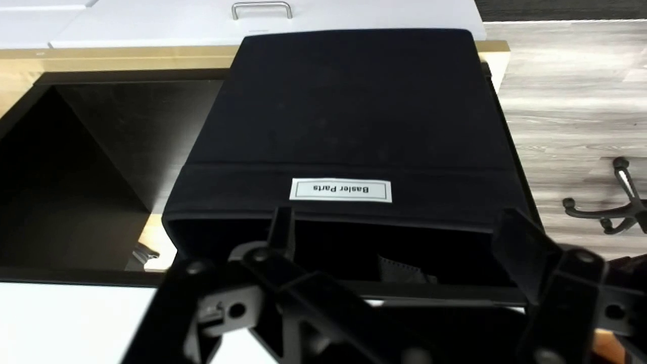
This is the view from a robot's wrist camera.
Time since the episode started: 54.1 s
1. Tell me the distance between the camera and the spot at pixel column 455, row 302. Tell me briefly.
Roughly 0.340 m.
2. Quick one: the spot at pixel column 572, row 162 nearer the lens than the spot at pixel column 580, row 95? Write 1 for yes and 0 for no.
0
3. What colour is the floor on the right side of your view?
The floor is a light grey.
4. Tell me the distance between the camera and the white label located at column 340, row 190. Tell me briefly.
About 0.327 m from the camera.
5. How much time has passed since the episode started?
54.1 seconds
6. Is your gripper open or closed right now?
My gripper is open.
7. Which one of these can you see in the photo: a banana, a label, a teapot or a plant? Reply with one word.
Label
8. Estimate depth: the spot at pixel column 563, row 224. Tell me briefly.
2.378 m from the camera.
